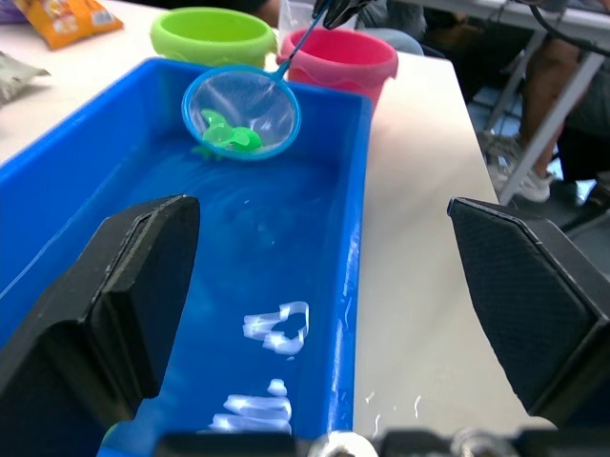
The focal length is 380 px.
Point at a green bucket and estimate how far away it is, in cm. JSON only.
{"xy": [176, 42], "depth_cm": 31.7}
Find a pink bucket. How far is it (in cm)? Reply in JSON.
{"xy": [348, 51], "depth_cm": 41.3}
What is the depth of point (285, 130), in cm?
29.1
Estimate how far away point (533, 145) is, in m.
1.24
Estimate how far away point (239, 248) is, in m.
0.26
